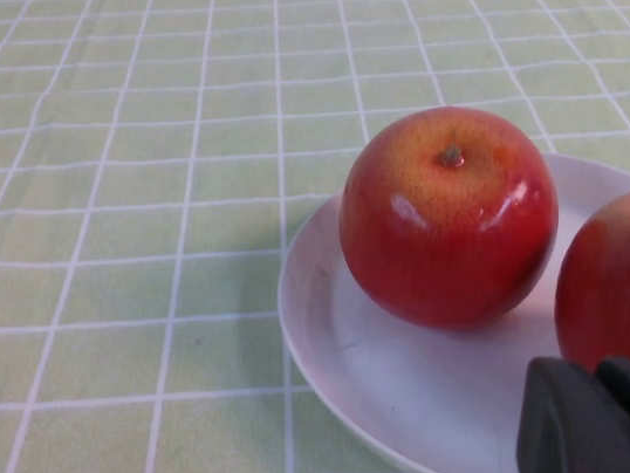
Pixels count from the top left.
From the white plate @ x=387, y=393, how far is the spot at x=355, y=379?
Somewhere around 1.3 centimetres.

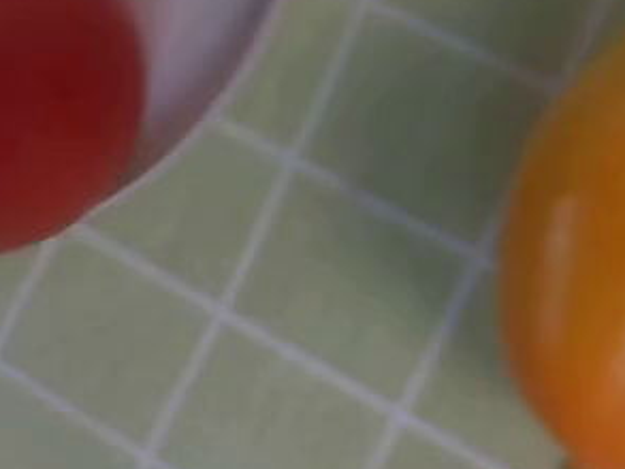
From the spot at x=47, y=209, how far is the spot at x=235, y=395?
Somewhere around 6.5 centimetres.

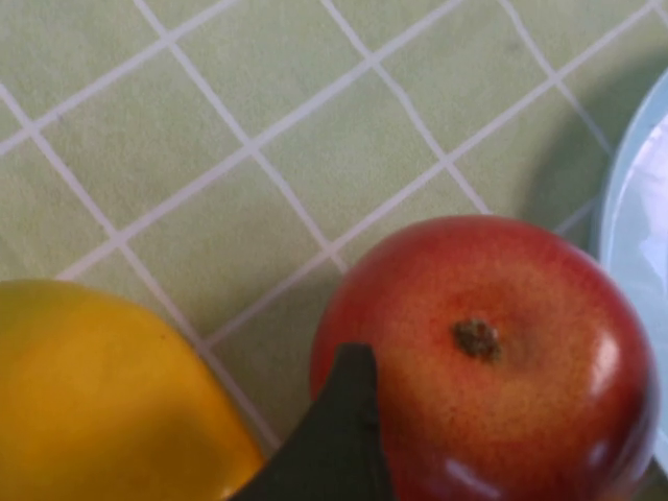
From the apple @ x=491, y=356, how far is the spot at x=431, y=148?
Somewhere around 10.2 centimetres.

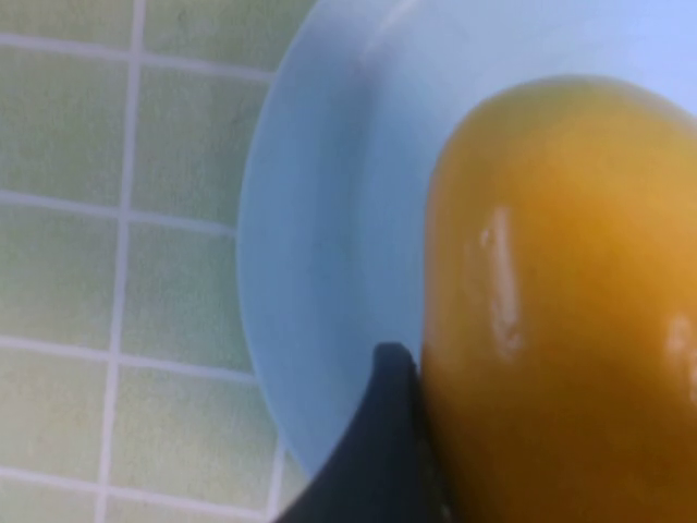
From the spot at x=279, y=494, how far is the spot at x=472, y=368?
Somewhere around 12.1 centimetres.

